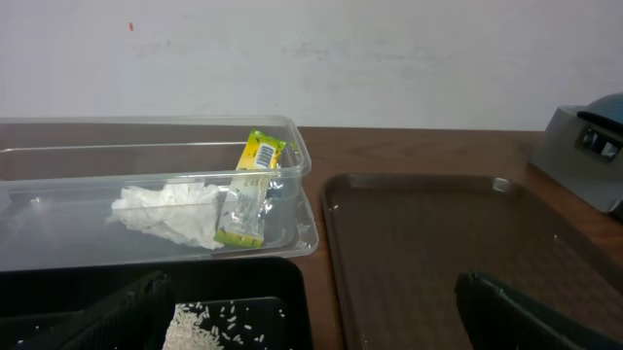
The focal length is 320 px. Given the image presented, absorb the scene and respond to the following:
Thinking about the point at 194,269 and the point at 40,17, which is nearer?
the point at 194,269

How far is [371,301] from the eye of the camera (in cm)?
28.5

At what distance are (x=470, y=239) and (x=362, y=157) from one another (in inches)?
8.30

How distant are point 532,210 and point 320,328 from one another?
338mm

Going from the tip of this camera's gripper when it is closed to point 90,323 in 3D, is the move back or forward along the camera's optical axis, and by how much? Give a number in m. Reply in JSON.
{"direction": "back", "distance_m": 0.033}

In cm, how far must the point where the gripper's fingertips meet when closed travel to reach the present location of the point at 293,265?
17.3

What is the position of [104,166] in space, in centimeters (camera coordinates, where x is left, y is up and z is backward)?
(28.5, 1.2, -42.7)

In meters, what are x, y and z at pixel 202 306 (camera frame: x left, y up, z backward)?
(0.095, -0.112, -0.268)

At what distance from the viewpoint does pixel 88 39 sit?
1.612 ft

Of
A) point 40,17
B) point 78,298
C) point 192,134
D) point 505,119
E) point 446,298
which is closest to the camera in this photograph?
point 78,298

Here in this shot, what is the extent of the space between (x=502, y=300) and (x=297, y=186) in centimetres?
22.9

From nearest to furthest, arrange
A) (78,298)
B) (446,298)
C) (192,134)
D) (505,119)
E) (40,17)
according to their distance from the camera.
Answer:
(78,298), (446,298), (192,134), (40,17), (505,119)

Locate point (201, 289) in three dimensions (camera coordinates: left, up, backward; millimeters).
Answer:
(95, -97, -268)

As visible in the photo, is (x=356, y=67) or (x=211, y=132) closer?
(x=211, y=132)

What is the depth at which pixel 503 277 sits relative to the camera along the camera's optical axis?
320mm

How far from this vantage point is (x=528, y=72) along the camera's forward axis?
611 millimetres

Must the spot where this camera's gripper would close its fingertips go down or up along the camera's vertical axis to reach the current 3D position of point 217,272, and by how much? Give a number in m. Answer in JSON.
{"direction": "down", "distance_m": 0.048}

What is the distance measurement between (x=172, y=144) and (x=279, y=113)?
0.720 ft

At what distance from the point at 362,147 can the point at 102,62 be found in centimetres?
45.2

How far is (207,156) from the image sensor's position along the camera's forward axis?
1.431 feet

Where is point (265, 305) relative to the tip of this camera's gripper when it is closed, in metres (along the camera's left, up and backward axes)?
(0.041, -0.079, -0.179)

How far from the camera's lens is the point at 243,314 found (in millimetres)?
265

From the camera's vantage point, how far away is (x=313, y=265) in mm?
318

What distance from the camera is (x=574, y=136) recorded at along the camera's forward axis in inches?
18.82

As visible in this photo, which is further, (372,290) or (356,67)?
(356,67)

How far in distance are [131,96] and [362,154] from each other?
40.9cm

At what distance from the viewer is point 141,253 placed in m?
0.31
